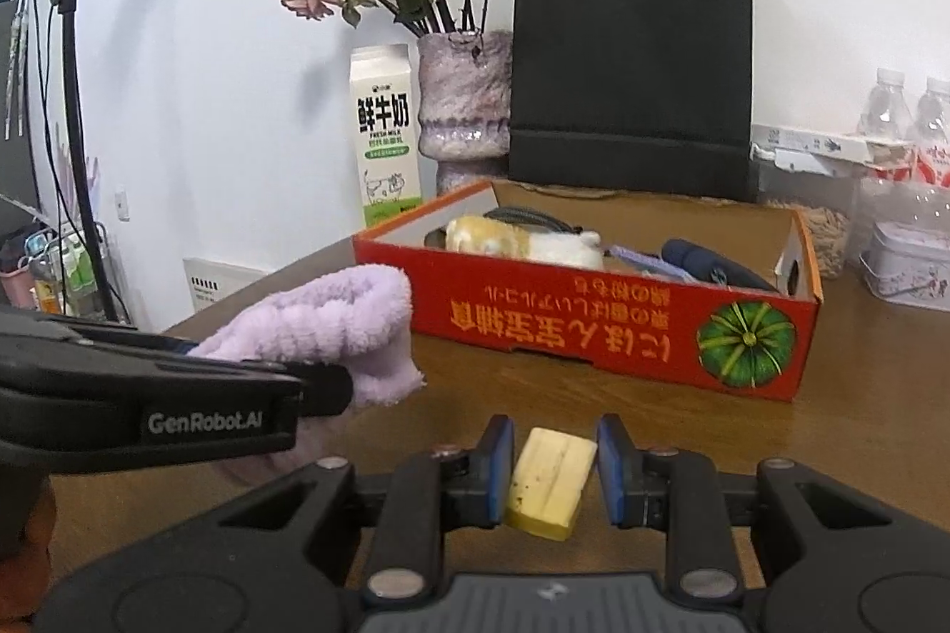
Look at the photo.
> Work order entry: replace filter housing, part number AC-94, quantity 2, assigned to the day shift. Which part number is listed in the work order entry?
AC-94
> What's the distance to the small pale yellow block at <551, 473> from the camera position, in centimeters? A rough figure will do. Just the number.
11
> With the gripper opened to 4 cm, will the small pale yellow block at <551, 473> fit between the fingers? Yes or no?
Yes
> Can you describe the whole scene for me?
A pale yellow block sits between the blue-lined jaws of a black gripper above a brown table, while another black gripper marked GenRobot.AI holds a fluffy light purple cloth on the left. Behind them is an open red cardboard box with a few items inside, including something white and tan and a dark rolled object. At the back are a milk carton, a vase with flowers, a large black panel and some clear containers and bottles against a white wall.
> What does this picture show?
It shows two black grippers at a brown table, one with a pale yellow block between its jaws and the other with a light purple cloth, in front of an open red cardboard box.
